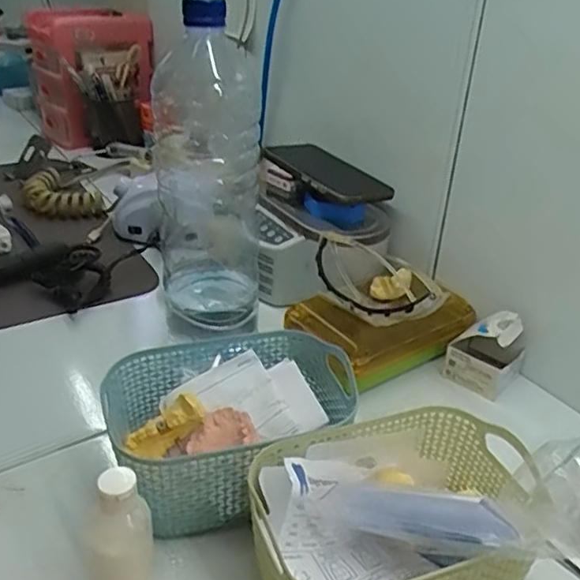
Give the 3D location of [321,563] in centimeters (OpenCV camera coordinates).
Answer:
(1.9, 16.3, 37.2)

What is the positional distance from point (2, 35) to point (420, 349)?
1354 mm

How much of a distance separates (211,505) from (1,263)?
17.56 inches

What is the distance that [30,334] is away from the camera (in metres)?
0.649

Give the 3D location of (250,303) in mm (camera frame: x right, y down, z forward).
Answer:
(-36, 12, 565)

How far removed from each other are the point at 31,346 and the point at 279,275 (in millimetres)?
271

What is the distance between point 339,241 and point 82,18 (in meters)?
0.784

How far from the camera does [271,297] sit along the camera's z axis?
0.676 metres

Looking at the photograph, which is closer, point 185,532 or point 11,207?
point 185,532

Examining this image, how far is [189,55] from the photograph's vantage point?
1.537 feet

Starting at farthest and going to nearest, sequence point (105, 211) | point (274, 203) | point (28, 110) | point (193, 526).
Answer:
point (28, 110)
point (105, 211)
point (274, 203)
point (193, 526)

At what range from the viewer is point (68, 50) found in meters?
1.166

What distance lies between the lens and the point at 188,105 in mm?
508

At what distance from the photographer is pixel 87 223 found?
2.821ft

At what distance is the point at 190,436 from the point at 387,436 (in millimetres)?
139

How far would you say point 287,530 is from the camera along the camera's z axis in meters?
0.362

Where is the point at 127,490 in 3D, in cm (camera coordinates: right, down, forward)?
(-8.9, 10.9, 34.0)

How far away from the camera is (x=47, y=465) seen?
0.478 m

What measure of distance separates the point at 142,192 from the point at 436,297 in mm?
429

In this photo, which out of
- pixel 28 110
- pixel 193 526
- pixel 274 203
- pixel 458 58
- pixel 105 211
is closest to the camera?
pixel 193 526

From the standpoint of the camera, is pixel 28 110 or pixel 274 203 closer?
pixel 274 203

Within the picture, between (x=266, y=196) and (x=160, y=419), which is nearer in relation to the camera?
(x=160, y=419)

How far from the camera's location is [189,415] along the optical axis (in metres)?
0.439
